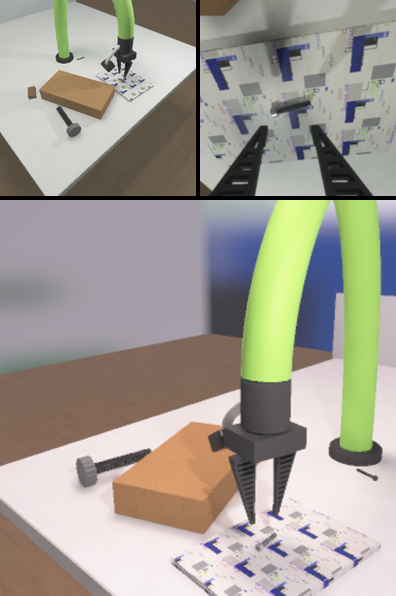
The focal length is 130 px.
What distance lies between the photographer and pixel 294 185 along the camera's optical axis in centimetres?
22.4

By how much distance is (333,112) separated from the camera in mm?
133

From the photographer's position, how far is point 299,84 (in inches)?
4.49

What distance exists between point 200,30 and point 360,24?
0.120 metres

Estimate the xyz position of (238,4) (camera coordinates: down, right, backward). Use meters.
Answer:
(-0.064, -0.041, -0.090)

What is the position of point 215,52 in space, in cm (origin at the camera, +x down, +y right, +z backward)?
(-3.4, -6.2, -9.6)

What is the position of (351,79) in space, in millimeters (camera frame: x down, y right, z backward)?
(-15, 45, -115)

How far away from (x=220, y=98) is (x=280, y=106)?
0.183 feet

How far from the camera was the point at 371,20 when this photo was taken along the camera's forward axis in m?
0.101

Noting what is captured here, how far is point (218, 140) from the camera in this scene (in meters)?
0.145

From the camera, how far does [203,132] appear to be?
137 mm

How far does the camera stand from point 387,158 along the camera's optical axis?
0.636 ft

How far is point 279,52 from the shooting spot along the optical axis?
0.325 feet

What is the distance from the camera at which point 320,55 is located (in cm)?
10.3

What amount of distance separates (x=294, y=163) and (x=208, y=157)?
0.119 meters
